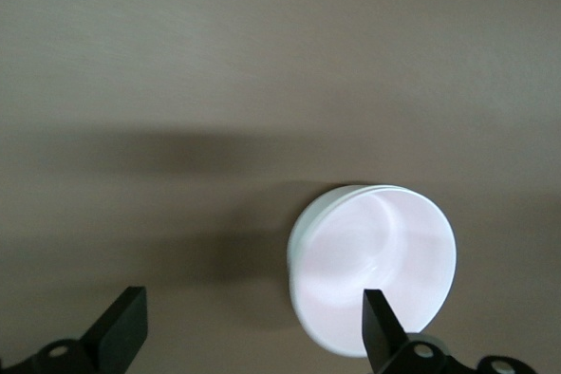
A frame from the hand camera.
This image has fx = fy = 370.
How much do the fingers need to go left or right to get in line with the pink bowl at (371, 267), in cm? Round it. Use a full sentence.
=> To line the gripper up with the pink bowl at (371, 267), it needs to move 9cm to the right.
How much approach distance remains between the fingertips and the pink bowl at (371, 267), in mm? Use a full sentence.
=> In the pointing direction, the distance still to close between the jaws and the pink bowl at (371, 267) is 132mm.
